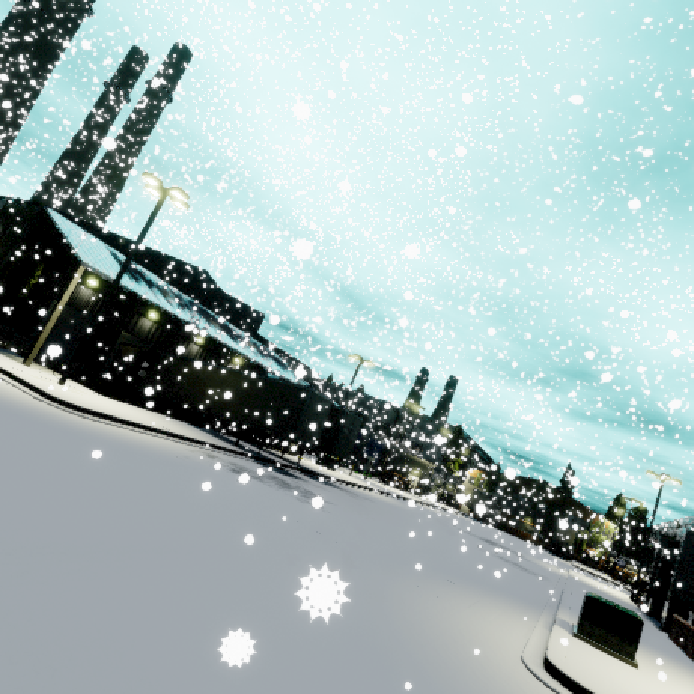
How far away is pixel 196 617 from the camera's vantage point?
5551 millimetres

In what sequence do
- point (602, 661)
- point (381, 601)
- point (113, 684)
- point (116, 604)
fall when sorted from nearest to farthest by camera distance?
point (113, 684), point (116, 604), point (381, 601), point (602, 661)

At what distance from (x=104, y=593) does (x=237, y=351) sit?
28.9m

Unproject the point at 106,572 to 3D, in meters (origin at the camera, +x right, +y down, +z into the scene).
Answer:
(-2.83, 2.66, 5.75)

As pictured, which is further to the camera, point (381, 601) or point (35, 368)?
point (35, 368)

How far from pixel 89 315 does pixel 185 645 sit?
30.3m

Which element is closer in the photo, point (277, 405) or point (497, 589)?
point (497, 589)

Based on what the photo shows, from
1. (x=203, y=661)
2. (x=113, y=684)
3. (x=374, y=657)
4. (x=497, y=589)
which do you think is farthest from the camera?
(x=497, y=589)

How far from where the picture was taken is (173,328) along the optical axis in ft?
119

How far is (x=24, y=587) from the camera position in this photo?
4.73 m

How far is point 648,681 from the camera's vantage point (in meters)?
10.7

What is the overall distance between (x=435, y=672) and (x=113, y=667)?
15.4 feet

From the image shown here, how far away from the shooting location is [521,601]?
16127 mm

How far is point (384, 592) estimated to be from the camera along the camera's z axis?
32.9ft

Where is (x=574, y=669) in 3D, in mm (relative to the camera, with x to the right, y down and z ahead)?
(4305, 6100, 9063)

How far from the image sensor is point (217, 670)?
4.65 meters

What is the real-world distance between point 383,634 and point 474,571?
12695 mm

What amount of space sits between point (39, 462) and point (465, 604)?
33.4 feet

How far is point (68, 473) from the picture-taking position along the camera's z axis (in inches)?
362

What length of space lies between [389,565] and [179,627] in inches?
347

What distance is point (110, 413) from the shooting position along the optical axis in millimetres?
18286

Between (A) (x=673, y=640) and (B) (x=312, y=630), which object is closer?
(B) (x=312, y=630)

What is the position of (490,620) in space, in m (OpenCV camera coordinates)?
(3.40, 6.51, 11.41)
